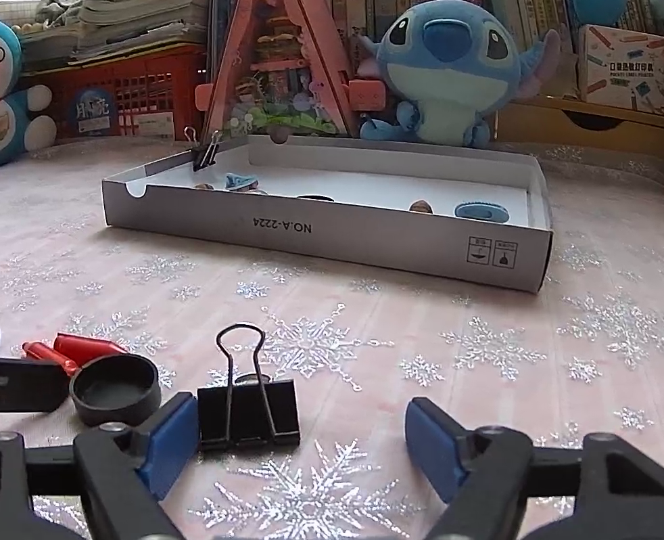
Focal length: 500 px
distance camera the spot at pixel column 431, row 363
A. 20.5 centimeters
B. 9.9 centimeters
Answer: A. 20.5 centimeters
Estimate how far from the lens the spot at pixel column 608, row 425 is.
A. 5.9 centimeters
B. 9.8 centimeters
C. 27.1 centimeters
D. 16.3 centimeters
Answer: D. 16.3 centimeters
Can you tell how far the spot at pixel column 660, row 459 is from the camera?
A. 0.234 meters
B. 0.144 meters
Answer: B. 0.144 meters
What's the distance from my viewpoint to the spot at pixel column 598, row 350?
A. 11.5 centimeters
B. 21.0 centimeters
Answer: B. 21.0 centimeters
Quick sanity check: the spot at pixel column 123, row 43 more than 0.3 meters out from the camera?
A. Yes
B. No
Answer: A. Yes
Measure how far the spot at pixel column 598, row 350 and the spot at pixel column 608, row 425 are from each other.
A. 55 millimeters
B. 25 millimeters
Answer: A. 55 millimeters
